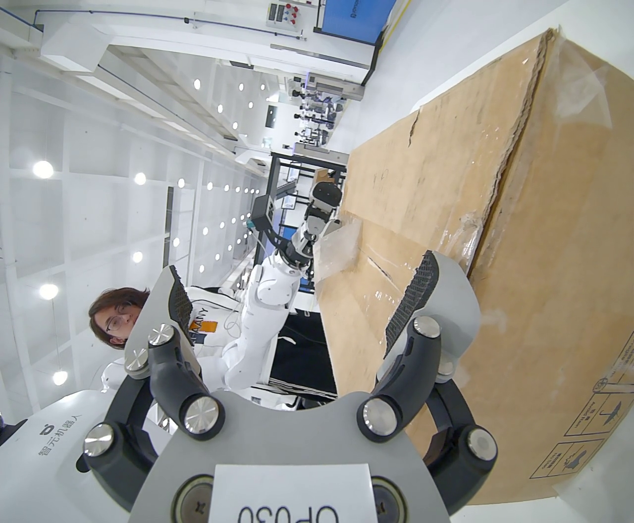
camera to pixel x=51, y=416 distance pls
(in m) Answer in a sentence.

Seen from the camera, pixel x=51, y=416 lies at a depth of 0.366 meters.

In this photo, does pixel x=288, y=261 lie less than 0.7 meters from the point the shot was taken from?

Yes.

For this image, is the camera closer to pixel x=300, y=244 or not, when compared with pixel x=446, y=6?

Yes.

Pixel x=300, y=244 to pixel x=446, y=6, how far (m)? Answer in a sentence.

Pixel x=446, y=6 lies at a distance from pixel x=300, y=244 of about 2.388 meters.

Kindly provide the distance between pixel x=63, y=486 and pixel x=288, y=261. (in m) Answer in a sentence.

Measured point to point, pixel x=63, y=486 and pixel x=288, y=261 are 0.468 meters apart.

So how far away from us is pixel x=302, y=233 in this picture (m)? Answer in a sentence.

Looking through the camera, pixel x=302, y=233 is about 0.431 meters away.

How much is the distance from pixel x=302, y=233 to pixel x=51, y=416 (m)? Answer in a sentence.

The Euclidean distance from pixel x=302, y=233 to pixel x=51, y=416 measures 0.530 meters.

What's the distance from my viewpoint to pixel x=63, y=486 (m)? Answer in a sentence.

Relative to the camera, pixel x=63, y=486 sits at a depth of 0.283 meters.

